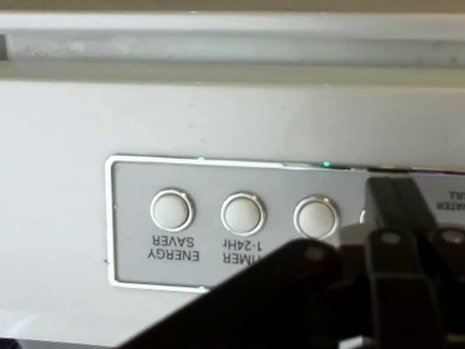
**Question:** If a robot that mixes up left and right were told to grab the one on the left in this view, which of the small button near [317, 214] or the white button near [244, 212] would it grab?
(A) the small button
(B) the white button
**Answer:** A

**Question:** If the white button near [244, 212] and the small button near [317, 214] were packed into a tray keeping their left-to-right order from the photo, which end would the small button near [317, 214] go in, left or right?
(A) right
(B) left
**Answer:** A

